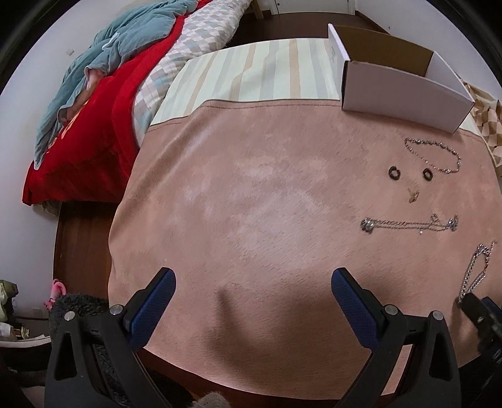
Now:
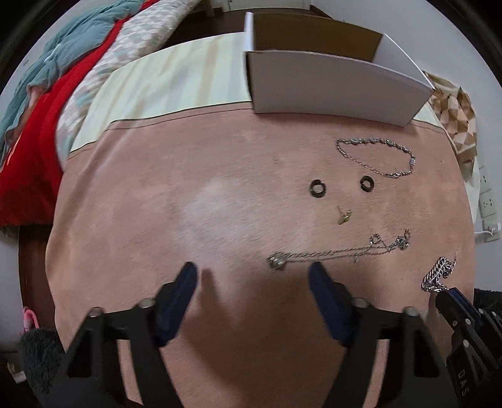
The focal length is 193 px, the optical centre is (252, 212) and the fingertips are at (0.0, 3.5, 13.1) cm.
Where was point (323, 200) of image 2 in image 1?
[398, 182]
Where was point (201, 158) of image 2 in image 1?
[302, 140]
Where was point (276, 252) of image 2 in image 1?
[366, 218]
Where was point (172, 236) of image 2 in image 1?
[279, 199]
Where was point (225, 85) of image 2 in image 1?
[313, 84]
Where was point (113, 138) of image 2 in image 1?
[208, 115]
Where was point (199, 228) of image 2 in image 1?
[304, 195]
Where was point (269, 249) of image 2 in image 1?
[361, 215]
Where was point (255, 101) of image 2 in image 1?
[344, 100]
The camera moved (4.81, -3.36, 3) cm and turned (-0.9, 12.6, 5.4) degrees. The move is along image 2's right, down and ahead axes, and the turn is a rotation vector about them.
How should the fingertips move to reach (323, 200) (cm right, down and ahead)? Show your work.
Match in image 1: (398, 182)
Lens distortion: too large to triangulate
Depth ≈ 14.3 cm
Right of the camera ≈ 5.6 cm
Down from the camera ≈ -1.0 cm
Offset = (right, down, depth) - fingertips = (5.6, -1.0, 14.3) - (0.0, 3.5, 13.1) = (5.6, -4.5, 1.2) cm
Between the fingers? no
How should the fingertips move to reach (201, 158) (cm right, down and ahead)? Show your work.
Match in image 1: (302, 140)
Lens distortion: too large to triangulate
Depth ≈ 15.9 cm
Right of the camera ≈ -4.5 cm
Down from the camera ≈ -4.7 cm
Offset = (right, down, depth) - fingertips = (-4.5, -4.7, 15.9) - (0.0, 3.5, 13.1) = (-4.5, -8.2, 2.8) cm
Between the fingers? no
